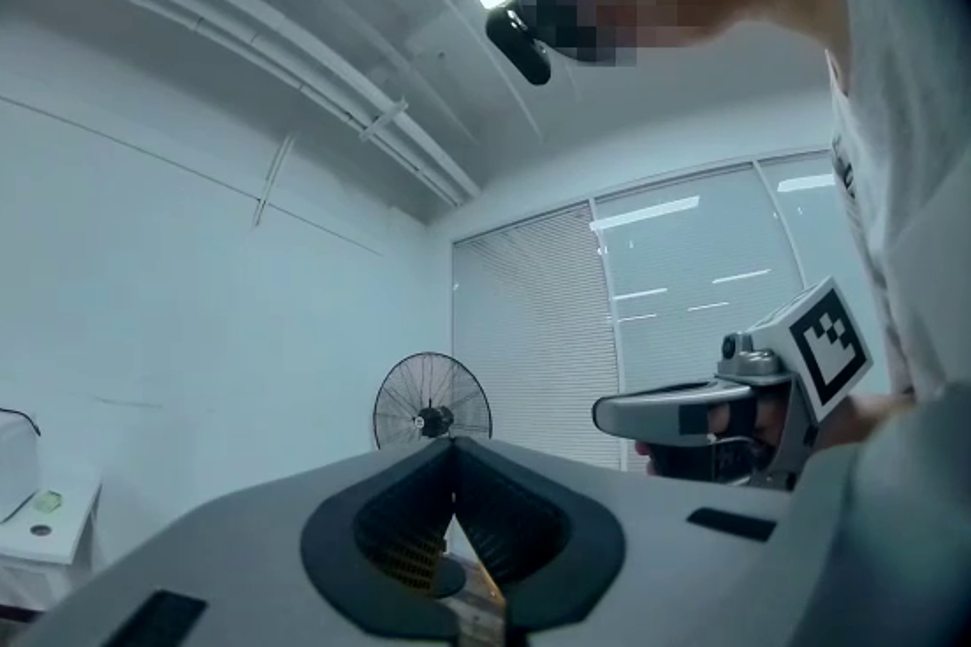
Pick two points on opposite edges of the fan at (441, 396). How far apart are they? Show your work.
Physical span ≈ 64.6 cm
Edges: (374, 403), (483, 392)
Span in the image = √((483 - 374)² + (403 - 392)²) = 110 px
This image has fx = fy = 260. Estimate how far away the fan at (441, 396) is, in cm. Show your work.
Distance = focal length · physical span / span in the image = 260 · 64.6 / 110 = 152.7 cm
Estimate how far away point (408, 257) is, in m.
2.237
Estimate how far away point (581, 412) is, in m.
1.411
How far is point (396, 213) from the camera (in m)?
2.199
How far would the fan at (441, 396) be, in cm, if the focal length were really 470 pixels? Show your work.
Distance = focal length · physical span / span in the image = 470 · 64.6 / 110 = 276.0 cm
